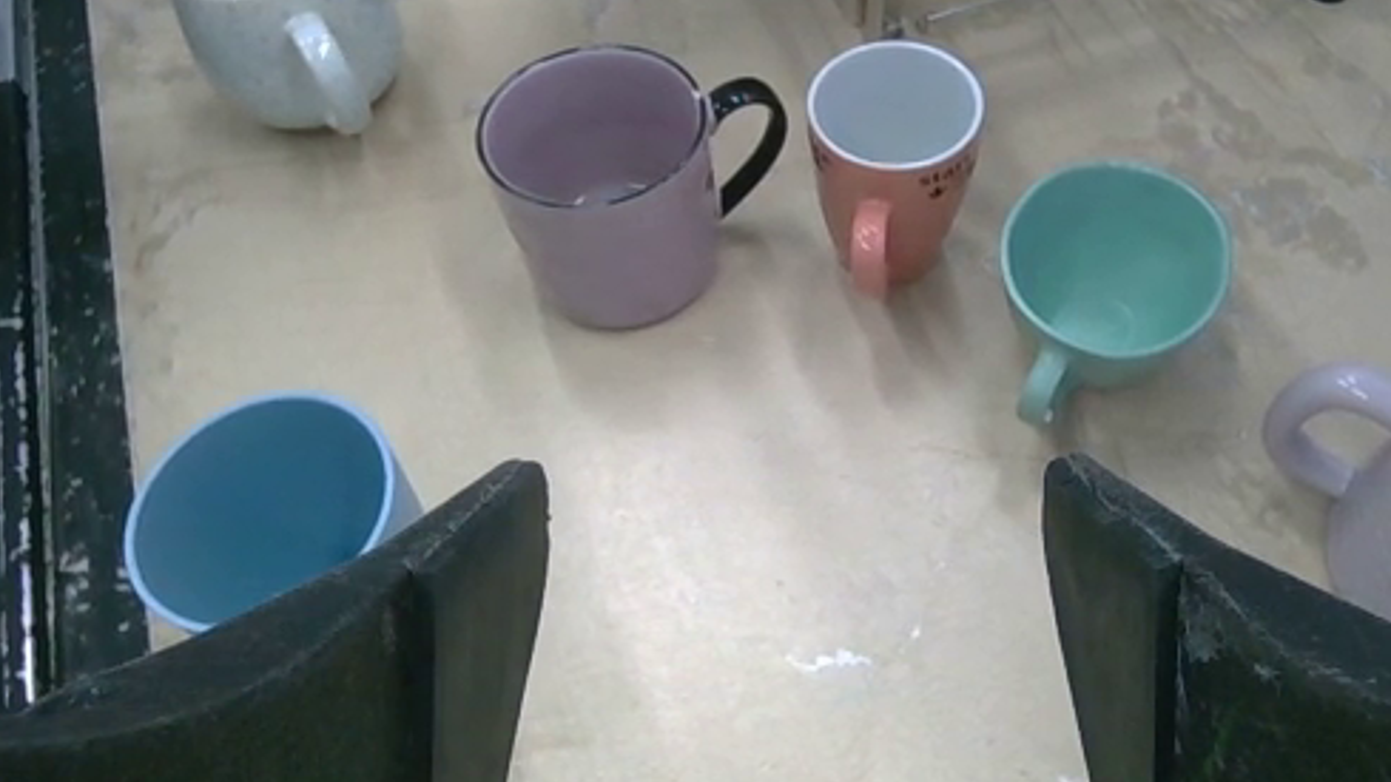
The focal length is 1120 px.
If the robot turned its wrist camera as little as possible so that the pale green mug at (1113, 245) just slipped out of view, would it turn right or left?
left
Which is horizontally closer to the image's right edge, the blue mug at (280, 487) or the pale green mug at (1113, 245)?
the pale green mug
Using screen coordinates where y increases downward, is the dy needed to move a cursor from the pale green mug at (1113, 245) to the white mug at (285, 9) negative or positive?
negative
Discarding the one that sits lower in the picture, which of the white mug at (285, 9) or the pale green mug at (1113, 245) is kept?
the white mug
